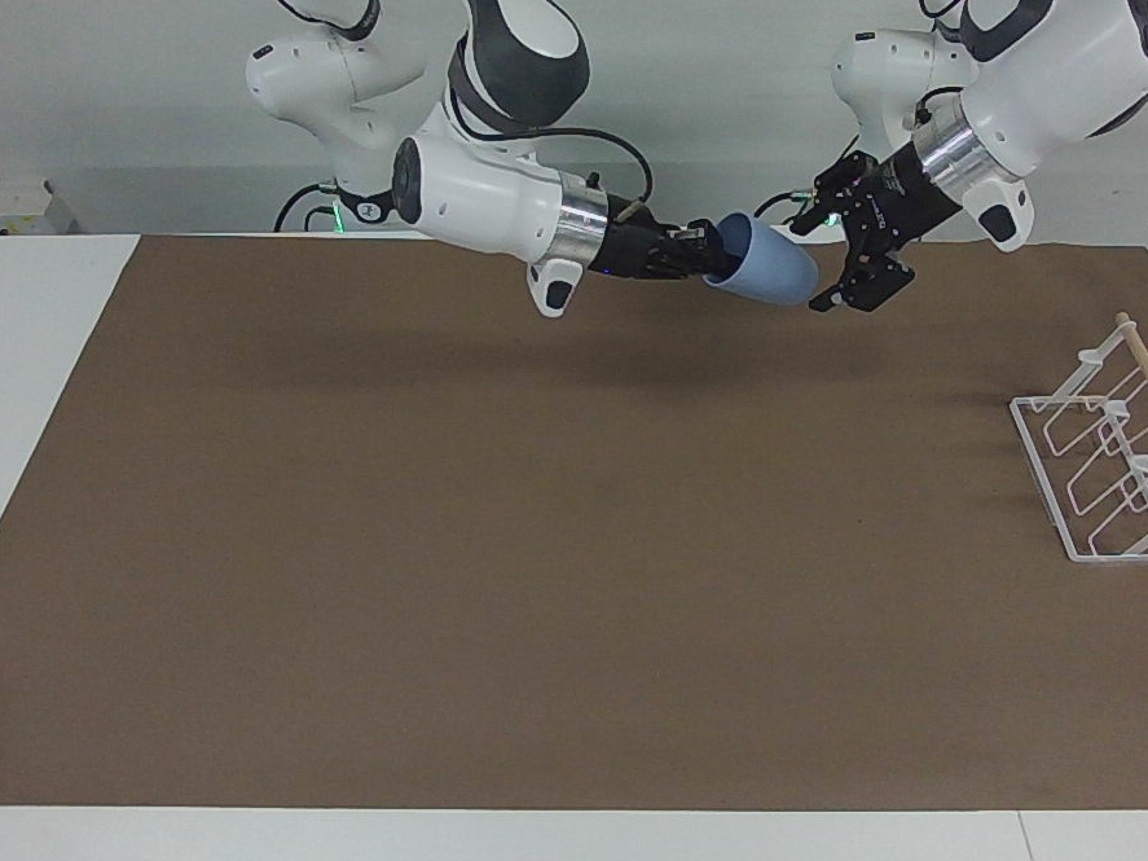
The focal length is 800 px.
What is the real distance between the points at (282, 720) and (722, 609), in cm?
48.2
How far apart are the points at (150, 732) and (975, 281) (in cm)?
120.4
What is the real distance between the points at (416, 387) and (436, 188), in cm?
47.4
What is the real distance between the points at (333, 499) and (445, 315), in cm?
31.4
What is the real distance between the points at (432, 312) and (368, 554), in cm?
37.5
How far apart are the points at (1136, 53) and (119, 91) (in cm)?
186.5
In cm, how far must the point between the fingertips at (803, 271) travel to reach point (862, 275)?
8.3
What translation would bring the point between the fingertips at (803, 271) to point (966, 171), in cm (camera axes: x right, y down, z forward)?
9.1, -5.3, -17.0
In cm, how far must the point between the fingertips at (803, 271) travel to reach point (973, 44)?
25.0
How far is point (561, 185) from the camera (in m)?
0.697
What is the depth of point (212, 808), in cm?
77.5
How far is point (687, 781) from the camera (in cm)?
79.2
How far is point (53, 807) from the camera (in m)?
0.773
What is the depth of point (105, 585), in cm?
90.2
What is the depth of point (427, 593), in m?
0.906
